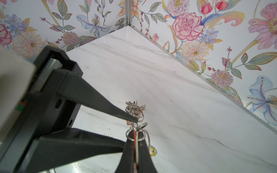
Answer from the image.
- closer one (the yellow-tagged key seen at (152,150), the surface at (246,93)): yellow-tagged key seen at (152,150)
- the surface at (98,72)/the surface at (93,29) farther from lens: surface at (93,29)
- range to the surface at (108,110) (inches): 4
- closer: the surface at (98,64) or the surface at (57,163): surface at (57,163)
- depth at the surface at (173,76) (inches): 21
